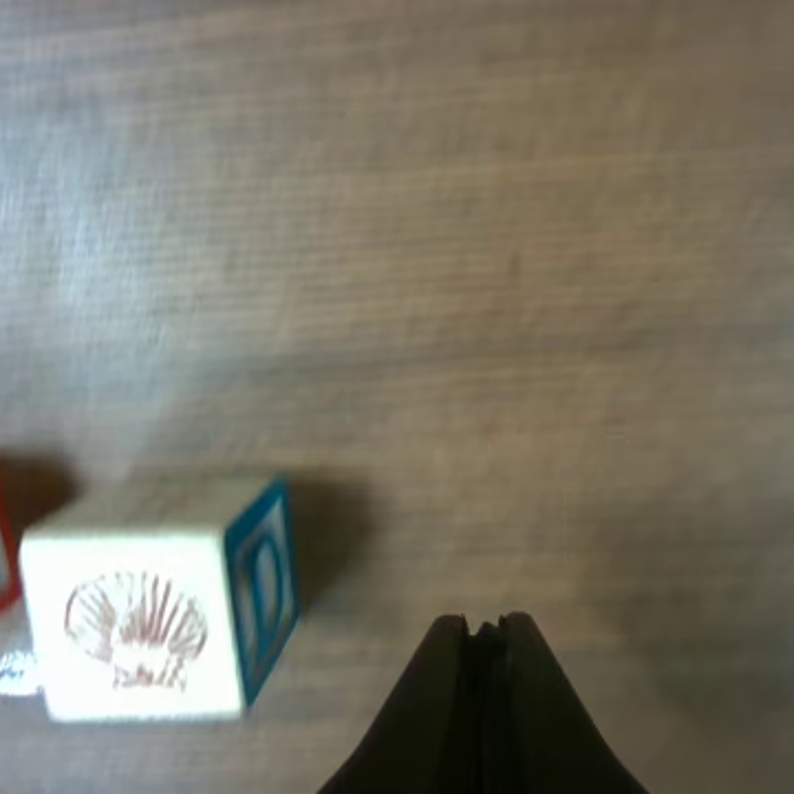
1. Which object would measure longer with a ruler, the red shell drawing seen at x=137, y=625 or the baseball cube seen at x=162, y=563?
the baseball cube
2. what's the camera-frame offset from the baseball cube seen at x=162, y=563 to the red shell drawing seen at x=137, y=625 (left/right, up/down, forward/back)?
left: 4 millimeters; down: 10 millimeters; forward: 2 millimeters
